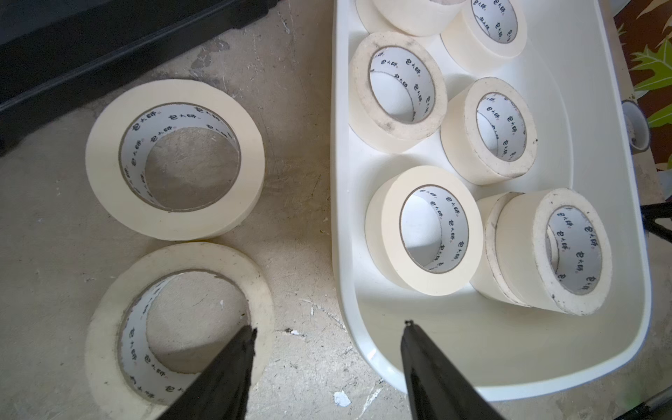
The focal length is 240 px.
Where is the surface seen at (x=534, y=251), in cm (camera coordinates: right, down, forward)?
(18.0, 3.8, 21.0)

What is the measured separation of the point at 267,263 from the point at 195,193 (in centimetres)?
8.6

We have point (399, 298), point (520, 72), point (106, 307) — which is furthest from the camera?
point (520, 72)

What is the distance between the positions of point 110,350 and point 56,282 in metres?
0.074

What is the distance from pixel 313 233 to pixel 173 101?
153 mm

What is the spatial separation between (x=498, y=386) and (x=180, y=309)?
0.244 meters

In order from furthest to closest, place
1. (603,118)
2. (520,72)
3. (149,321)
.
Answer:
(520,72) > (603,118) > (149,321)

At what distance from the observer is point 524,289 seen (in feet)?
0.739

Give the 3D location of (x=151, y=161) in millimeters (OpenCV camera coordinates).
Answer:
(-156, -36, 201)

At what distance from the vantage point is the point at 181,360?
187 mm

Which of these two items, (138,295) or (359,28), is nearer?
(138,295)

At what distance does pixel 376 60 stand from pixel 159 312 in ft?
0.993

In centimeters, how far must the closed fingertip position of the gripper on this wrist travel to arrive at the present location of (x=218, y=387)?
4.4

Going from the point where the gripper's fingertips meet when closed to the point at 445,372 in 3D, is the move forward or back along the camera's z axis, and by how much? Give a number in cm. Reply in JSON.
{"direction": "back", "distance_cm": 2.7}

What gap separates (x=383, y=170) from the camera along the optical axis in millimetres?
263

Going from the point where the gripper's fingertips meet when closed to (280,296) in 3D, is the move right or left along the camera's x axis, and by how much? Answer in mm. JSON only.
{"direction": "left", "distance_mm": 48}

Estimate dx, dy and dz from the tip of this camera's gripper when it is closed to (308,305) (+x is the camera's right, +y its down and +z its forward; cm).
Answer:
(-2.4, 3.6, 12.5)

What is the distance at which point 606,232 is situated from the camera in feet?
0.839

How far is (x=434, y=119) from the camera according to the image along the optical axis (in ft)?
0.815

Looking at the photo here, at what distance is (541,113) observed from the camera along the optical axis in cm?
32.3

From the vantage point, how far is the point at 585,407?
30.4cm

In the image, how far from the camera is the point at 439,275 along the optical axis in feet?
0.721

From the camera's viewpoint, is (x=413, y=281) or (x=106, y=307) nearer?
(x=106, y=307)

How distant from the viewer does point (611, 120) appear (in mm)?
262

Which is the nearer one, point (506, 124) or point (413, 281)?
point (413, 281)

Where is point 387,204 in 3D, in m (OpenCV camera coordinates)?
(0.049, -0.002, 0.216)

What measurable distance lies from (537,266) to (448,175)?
0.350 feet
